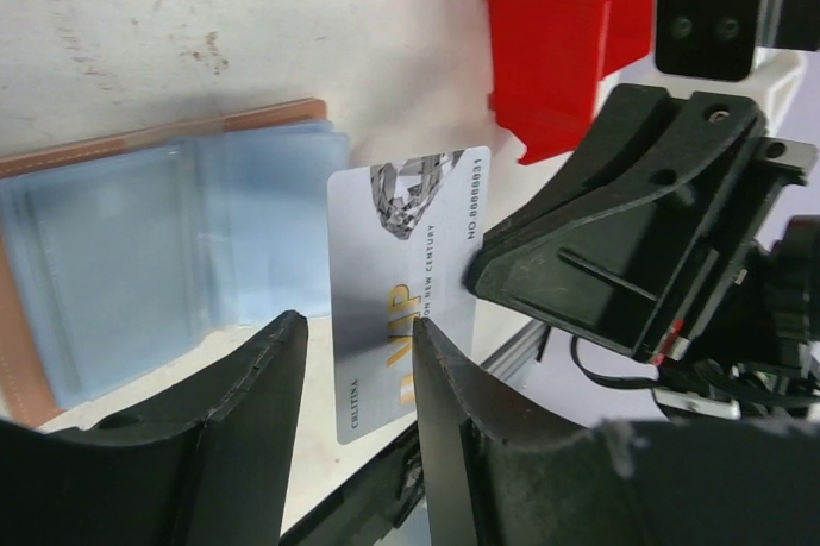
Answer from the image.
Operator: What's the forward offset of the silver card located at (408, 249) from the fingertips along the tool axis?
Robot: 0.6 inches
Operator: You're trying to reach the silver card. Move left or right?
Robot: right
